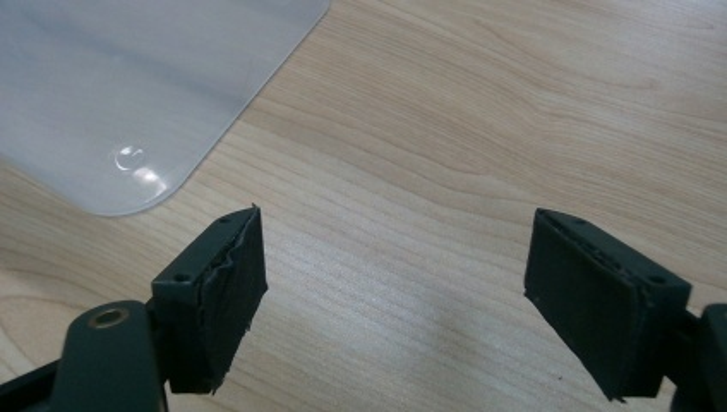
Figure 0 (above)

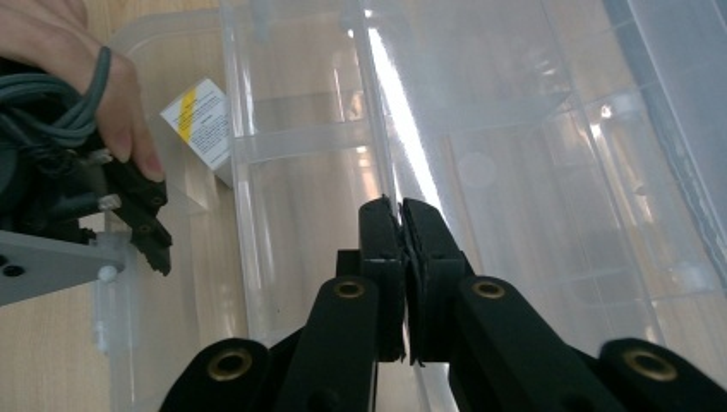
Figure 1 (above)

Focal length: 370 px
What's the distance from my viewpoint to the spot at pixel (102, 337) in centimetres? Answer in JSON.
{"estimate_cm": 20.0}

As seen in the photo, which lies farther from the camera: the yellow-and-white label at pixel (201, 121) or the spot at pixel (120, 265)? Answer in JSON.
{"estimate": "yellow-and-white label at pixel (201, 121)"}

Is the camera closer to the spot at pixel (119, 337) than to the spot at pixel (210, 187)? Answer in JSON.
{"estimate": true}

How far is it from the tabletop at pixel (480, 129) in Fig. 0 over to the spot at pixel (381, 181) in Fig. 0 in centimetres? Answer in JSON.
{"estimate_cm": 5.5}

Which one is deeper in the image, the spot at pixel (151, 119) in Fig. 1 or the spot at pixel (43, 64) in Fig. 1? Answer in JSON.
{"estimate": "spot at pixel (151, 119) in Fig. 1"}

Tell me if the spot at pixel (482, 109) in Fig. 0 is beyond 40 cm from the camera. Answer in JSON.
{"estimate": false}

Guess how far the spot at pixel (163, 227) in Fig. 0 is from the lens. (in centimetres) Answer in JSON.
{"estimate_cm": 14.5}

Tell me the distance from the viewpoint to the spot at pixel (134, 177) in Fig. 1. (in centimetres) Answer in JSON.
{"estimate_cm": 17.3}

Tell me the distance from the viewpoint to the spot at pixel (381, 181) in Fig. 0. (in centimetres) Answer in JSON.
{"estimate_cm": 15.8}

